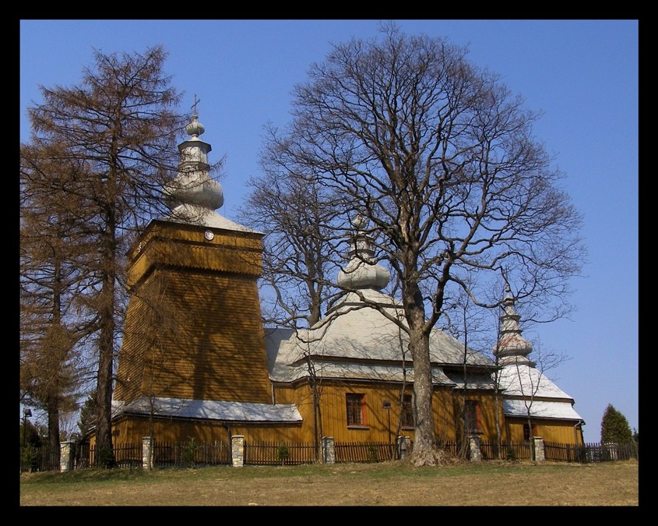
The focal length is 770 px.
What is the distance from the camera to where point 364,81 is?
24.0 m

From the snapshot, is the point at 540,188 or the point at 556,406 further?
the point at 556,406

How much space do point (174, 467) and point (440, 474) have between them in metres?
9.91

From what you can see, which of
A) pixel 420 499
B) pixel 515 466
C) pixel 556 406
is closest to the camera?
pixel 420 499

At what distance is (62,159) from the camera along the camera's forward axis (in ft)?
72.8

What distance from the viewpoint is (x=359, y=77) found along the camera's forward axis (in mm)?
23906

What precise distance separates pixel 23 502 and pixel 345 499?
18.1 feet

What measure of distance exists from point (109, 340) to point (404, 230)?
9548 mm

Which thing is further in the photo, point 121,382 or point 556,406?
point 556,406

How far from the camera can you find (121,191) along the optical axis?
74.2 ft

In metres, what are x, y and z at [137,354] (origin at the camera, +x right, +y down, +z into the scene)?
(-6.73, 3.20, 27.20)

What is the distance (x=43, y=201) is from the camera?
21.8 m

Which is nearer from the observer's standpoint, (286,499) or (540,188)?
(286,499)

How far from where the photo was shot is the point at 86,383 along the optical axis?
77.0 ft

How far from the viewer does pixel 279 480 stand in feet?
57.6

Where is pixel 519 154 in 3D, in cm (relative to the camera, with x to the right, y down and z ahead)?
(579, -328, 2347)

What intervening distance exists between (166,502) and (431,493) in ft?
15.4

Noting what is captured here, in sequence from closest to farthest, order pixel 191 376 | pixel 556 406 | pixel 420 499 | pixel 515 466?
pixel 420 499 → pixel 515 466 → pixel 191 376 → pixel 556 406

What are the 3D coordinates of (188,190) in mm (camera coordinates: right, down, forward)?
(-4707, -2432, 25984)

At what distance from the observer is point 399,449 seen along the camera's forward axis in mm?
28359

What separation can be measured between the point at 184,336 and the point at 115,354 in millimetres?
6079

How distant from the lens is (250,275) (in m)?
31.8

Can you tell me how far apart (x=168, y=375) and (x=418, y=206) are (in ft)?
36.3
